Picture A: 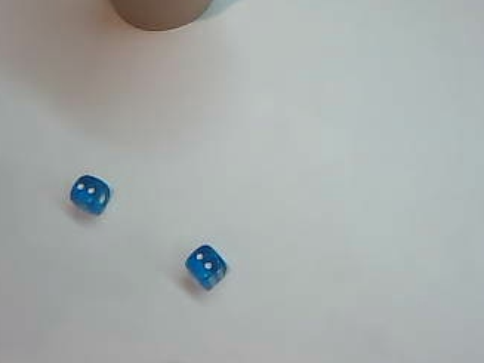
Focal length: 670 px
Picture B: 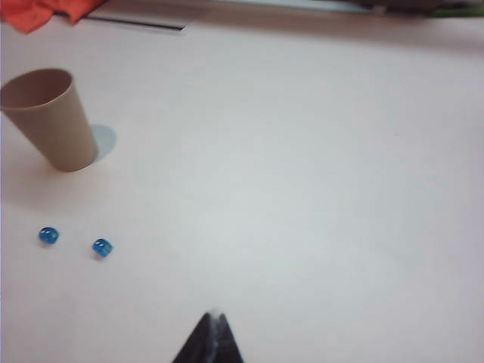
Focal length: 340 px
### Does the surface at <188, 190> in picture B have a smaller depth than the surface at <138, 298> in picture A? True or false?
false

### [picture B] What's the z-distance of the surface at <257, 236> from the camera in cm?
31.4 centimeters

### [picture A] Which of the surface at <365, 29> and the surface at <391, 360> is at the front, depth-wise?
the surface at <391, 360>

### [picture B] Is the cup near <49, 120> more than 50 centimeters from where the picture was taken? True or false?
false

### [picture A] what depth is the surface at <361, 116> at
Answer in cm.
28.1 centimeters

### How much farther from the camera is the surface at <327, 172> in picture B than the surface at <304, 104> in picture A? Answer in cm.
7.6 centimeters

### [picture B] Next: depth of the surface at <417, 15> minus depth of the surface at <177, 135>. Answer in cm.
17.2 centimeters

